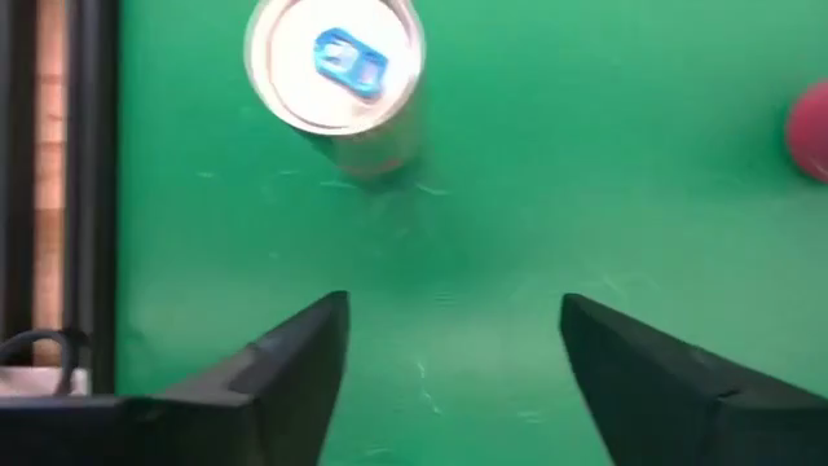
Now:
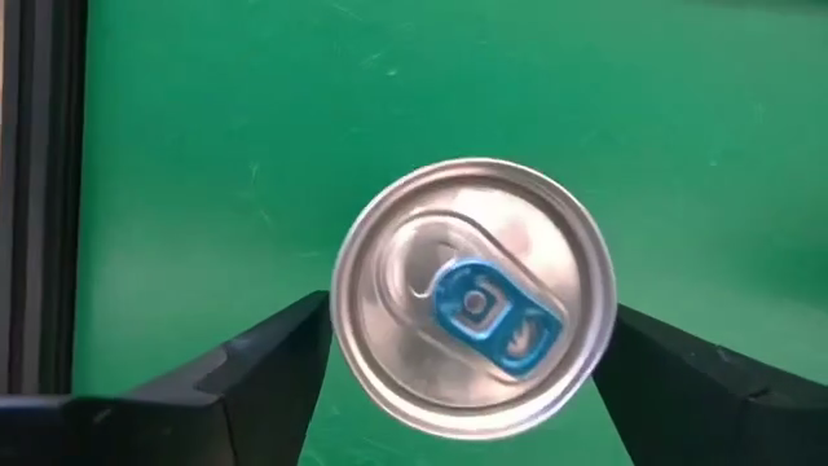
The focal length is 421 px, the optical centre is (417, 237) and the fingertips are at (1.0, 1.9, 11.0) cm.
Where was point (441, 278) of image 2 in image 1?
[316, 40]
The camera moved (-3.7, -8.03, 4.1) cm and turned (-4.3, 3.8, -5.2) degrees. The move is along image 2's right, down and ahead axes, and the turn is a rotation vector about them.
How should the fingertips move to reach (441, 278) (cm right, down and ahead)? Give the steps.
In image 1: (316, 40)
Lens distortion: small
Corrected for the turn = (316, 40) rotated by (4.3, -3.8, 5.2) degrees = (302, -14)
Parallax in y = -14 - 278 = -292 px
Pixels from centre = -14 - 237 = -251 px
Depth = (focal length * move down - pixels from centre * move ahead) / parallax = (421 * (-8.03) - (-251) * 4.1) / (-292) = (-3380.63 - (-1029.1)) / (-292) = -2351.53 / (-292) = 8.1 cm
Right of the camera = (x - centre x) * depth / focal length = (441 - 417) * 8.1 / 421 = 0.5 cm
Down from the camera = (y - centre y) * depth / focal length = (278 - 237) * 8.1 / 421 = 0.8 cm
From the fingertips = (right, down, depth) - fingertips = (0.5, 0.8, 8.1) - (1.0, 1.9, 11.0) = (-0.5, -1.1, -2.9) cm
Would closing now pinch that exact spot? no
